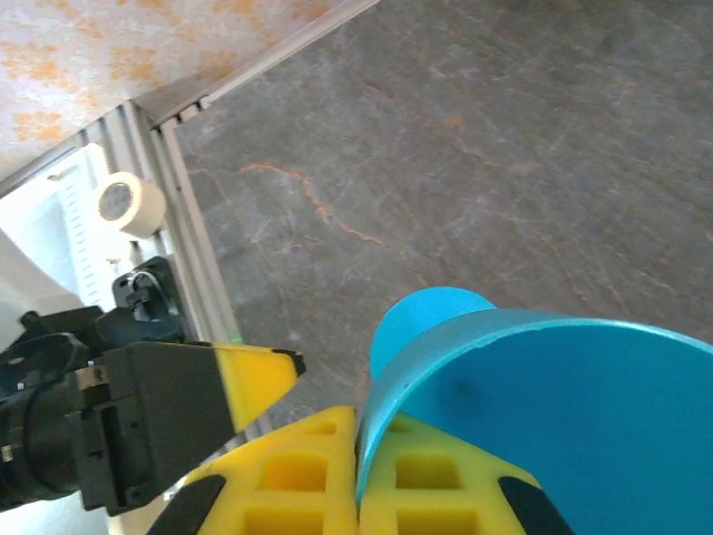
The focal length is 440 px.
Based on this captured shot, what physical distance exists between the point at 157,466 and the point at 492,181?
1.065 ft

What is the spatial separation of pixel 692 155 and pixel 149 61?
1.798 feet

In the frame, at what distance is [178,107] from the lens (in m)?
0.532

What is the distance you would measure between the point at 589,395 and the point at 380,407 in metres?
0.066

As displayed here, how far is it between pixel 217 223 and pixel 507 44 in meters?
0.332

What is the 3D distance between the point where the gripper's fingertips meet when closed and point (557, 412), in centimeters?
5.7

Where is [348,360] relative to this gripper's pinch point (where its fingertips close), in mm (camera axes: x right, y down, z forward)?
(-12, 49, 287)

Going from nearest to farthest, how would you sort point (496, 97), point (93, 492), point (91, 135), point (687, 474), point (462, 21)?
point (687, 474) < point (93, 492) < point (496, 97) < point (462, 21) < point (91, 135)

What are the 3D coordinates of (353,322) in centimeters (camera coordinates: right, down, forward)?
(-0.7, 5.2, 38.7)

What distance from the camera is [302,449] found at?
7.2 centimetres

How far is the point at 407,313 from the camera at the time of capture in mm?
219

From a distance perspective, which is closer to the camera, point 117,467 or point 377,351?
point 117,467

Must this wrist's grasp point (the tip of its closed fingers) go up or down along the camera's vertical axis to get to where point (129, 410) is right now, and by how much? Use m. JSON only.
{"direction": "down", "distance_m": 0.023}

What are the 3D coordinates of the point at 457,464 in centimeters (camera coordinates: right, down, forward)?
(1.5, 3.2, 6.9)

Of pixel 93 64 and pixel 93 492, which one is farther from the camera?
pixel 93 64

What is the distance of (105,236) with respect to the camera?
0.490m

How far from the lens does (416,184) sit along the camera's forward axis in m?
0.398

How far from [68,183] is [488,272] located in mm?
501

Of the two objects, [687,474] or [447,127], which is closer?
[687,474]

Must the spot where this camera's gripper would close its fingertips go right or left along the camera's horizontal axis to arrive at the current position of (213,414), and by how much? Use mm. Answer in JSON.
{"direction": "left", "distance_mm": 58}

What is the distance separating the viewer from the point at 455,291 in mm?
221

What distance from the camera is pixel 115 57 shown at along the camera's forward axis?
1.558ft

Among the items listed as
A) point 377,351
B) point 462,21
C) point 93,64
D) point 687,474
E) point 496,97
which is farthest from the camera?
point 93,64

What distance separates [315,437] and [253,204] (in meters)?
0.393

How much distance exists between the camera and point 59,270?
50.1 cm

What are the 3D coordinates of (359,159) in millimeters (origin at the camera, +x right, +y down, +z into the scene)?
(-2, -100, 421)

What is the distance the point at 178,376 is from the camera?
6.76 inches
